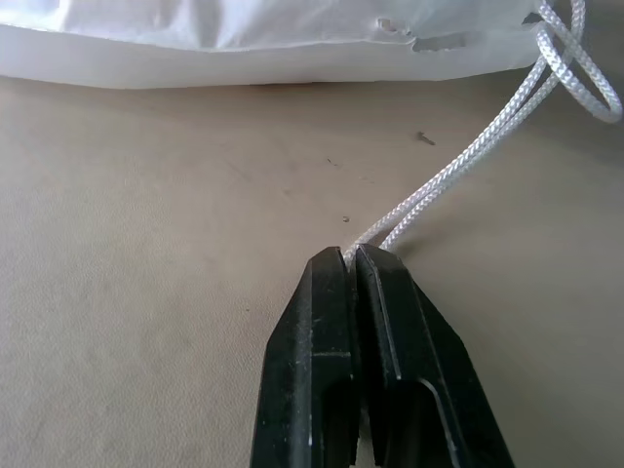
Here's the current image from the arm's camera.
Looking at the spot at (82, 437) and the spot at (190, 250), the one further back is the spot at (190, 250).
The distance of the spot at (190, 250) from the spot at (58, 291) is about 1.3 inches.
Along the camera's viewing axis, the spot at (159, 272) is 4.0 inches out.
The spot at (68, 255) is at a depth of 4.1 inches.
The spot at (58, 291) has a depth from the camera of 3.8 inches.
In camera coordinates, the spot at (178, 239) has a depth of 4.3 inches.
